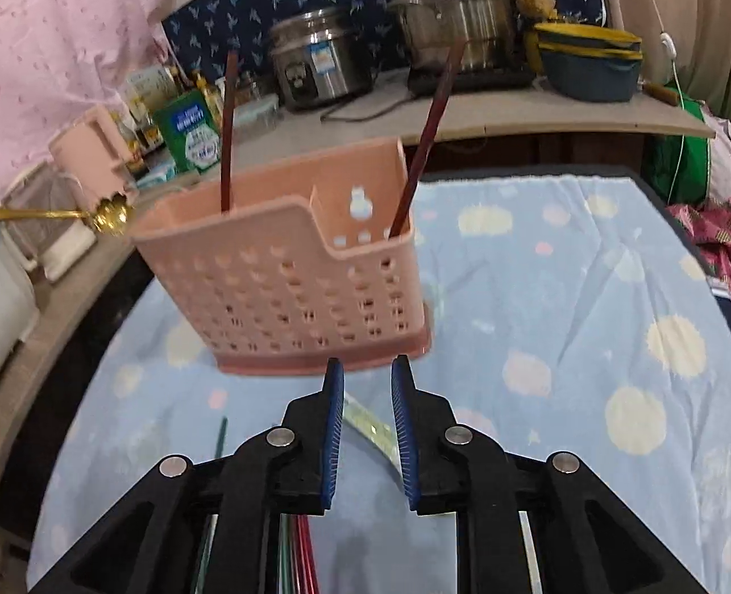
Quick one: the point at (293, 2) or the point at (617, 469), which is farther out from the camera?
point at (293, 2)
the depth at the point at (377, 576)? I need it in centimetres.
15.7
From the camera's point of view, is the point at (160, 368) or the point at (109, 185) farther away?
point at (109, 185)
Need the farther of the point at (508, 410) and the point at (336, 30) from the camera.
point at (336, 30)
